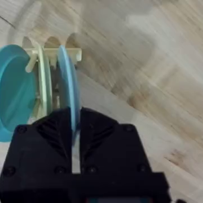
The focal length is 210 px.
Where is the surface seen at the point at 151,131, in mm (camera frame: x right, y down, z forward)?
(86, 51, 373)

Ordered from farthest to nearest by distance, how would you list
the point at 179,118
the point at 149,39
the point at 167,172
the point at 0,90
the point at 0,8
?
the point at 167,172 → the point at 179,118 → the point at 149,39 → the point at 0,8 → the point at 0,90

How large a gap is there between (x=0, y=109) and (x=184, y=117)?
0.967 ft

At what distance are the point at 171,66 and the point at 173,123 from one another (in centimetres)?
10.4

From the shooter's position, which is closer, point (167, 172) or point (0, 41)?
point (0, 41)

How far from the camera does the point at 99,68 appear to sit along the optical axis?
0.31m

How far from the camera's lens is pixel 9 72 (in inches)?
8.45

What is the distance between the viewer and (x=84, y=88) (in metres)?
0.32

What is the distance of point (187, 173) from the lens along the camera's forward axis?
0.43m

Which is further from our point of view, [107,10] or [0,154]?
[0,154]

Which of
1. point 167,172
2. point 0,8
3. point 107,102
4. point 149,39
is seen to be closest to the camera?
point 0,8

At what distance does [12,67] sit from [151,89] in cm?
21.2

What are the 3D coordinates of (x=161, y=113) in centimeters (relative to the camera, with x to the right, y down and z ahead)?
(9.8, 1.9, 35.9)

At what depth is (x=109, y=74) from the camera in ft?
1.03

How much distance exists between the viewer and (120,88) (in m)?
0.33

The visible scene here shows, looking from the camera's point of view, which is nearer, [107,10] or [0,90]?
[0,90]

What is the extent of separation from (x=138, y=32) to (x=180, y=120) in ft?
0.56

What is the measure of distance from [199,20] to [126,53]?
107 mm

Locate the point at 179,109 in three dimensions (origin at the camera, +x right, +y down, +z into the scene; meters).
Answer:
(0.127, 0.013, 0.362)

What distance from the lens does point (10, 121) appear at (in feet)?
0.73

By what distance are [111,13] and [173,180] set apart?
340 mm

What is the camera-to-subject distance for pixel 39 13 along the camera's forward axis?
260mm

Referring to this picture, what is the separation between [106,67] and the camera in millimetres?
308
